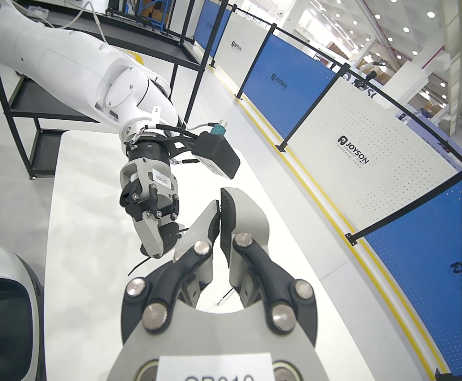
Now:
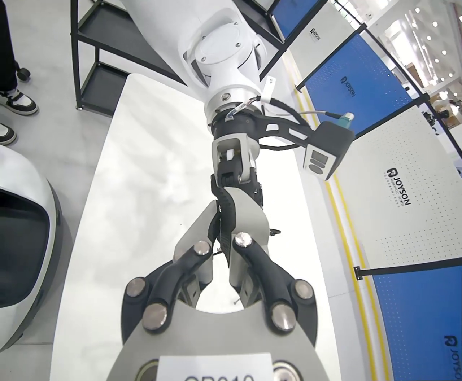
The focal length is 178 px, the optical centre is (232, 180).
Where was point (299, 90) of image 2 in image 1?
[239, 98]
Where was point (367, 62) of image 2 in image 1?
[288, 55]
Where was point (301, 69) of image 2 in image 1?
[235, 79]
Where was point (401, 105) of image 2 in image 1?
[329, 81]
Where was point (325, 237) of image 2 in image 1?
[309, 217]
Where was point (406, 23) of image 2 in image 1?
[315, 9]
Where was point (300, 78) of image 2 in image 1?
[237, 87]
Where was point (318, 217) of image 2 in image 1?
[296, 202]
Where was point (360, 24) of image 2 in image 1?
[271, 25]
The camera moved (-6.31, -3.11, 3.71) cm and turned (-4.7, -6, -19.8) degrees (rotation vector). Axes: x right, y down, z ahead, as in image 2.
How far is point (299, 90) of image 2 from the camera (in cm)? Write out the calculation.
Match in image 1: (239, 98)
Lens distortion: small
With the camera's turn undone = (239, 98) rotated by (4.7, 6, 19.8) degrees = (290, 89)
Parallax in x = 290 − 299 = -9 px, too small to triangulate
Depth ≈ 179.4 cm
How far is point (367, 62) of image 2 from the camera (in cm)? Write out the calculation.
Match in image 1: (288, 55)
Lens distortion: too large to triangulate
Depth ≈ 139.6 cm
